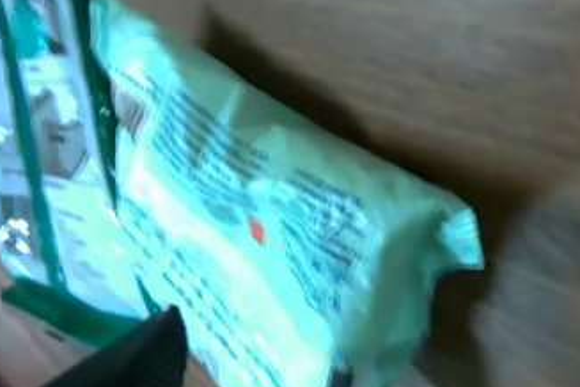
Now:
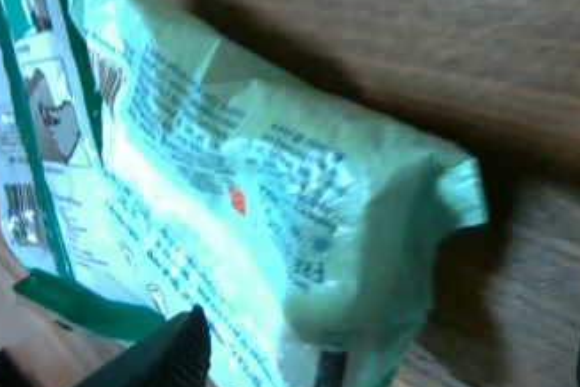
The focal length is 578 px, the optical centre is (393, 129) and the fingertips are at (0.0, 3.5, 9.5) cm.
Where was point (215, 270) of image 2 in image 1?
[230, 293]
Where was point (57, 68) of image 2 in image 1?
[68, 90]
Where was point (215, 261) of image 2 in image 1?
[230, 285]
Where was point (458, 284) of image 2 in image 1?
[449, 311]
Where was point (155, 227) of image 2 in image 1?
[171, 250]
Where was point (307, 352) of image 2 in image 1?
[319, 368]
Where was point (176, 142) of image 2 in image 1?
[202, 177]
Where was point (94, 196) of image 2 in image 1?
[99, 212]
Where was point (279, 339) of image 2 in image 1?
[292, 357]
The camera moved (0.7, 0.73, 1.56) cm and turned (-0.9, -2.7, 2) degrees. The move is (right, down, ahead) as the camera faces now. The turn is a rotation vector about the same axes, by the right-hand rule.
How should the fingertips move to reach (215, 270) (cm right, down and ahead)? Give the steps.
In image 1: (230, 293)
Lens distortion: small
Without the rotation = (230, 293) rotated by (0.9, 2.7, -2) degrees = (265, 286)
Shift in x = 265 - 215 = 50 px
Pixels from centre = 265 - 393 = -128 px
Depth = (focal length * move right - pixels from centre * move ahead) / shift = (578 * 0.7 - (-128) * 1.56) / 50 = (404.6 - (-199.68)) / 50 = 604.28 / 50 = 12.1 cm
Right of the camera = (x - centre x) * depth / focal length = (215 - 393) * 12.1 / 578 = -3.7 cm
Down from the camera = (y - centre y) * depth / focal length = (270 - 129) * 12.1 / 578 = 3.0 cm
Offset = (right, down, depth) - fingertips = (-3.7, 3.0, 12.1) - (0.0, 3.5, 9.5) = (-3.7, -0.5, 2.6) cm
Between the fingers? no
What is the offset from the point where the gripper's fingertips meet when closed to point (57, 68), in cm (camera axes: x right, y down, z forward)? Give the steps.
In image 1: (68, 90)
Lens distortion: small
Without the rotation = (68, 90) rotated by (0.9, 2.7, -2) degrees = (101, 93)
Shift in x = 101 - 57 = 44 px
Pixels from centre = 101 - 393 = -292 px
Depth = (focal length * move right - pixels from centre * move ahead) / shift = (578 * 0.7 - (-292) * 1.56) / 44 = (404.6 - (-455.52)) / 44 = 860.12 / 44 = 19.5 cm
Right of the camera = (x - centre x) * depth / focal length = (57 - 393) * 19.5 / 578 = -11.3 cm
Down from the camera = (y - centre y) * depth / focal length = (68 - 129) * 19.5 / 578 = -2.1 cm
Offset = (right, down, depth) - fingertips = (-11.3, -2.1, 19.5) - (0.0, 3.5, 9.5) = (-11.3, -5.6, 10.0) cm
Between the fingers? no
